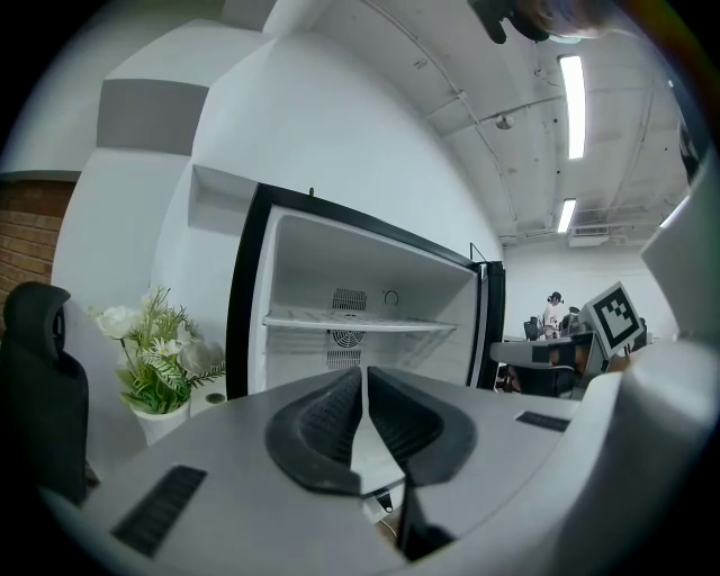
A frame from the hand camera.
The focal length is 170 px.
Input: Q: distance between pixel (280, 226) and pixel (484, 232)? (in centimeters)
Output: 268.2 centimeters
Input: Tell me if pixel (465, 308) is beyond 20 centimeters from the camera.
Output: yes
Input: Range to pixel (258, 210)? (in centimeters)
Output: 13.6 centimeters
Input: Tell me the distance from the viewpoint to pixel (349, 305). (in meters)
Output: 0.390 meters
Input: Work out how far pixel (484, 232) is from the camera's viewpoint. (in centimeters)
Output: 200.9 centimeters
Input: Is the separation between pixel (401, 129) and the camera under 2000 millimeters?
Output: yes
